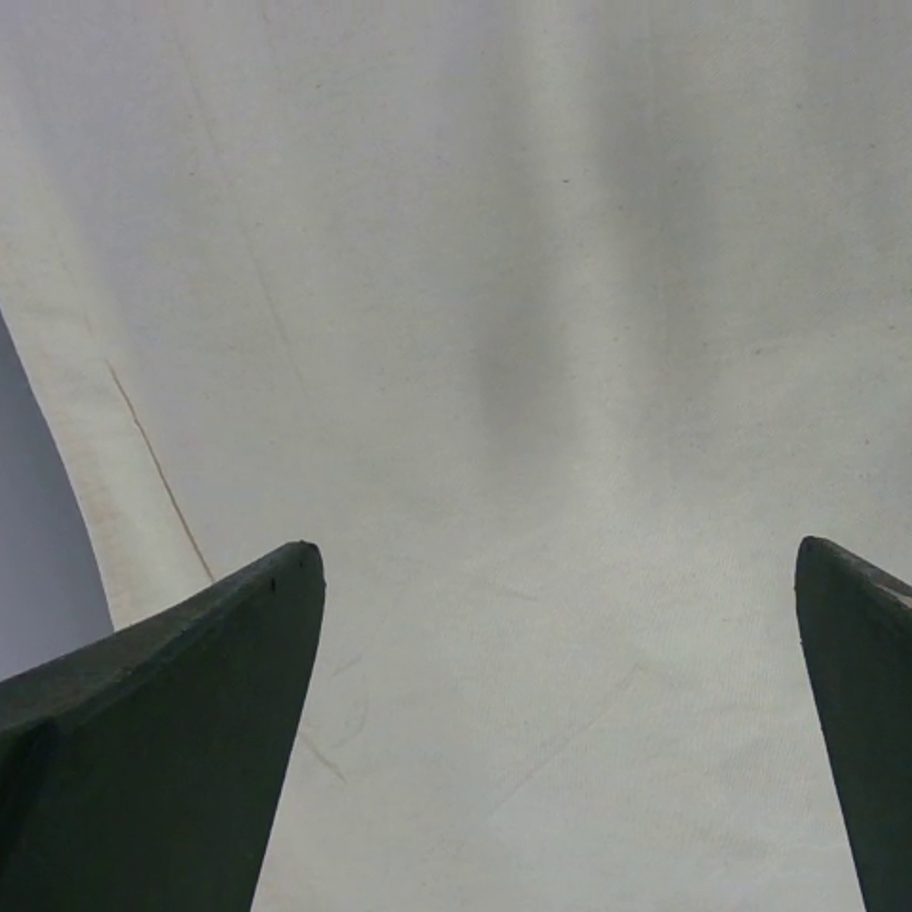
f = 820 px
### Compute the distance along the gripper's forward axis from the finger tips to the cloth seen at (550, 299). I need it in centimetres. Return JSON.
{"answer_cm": 8.8}

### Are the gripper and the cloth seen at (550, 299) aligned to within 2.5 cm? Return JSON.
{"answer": true}

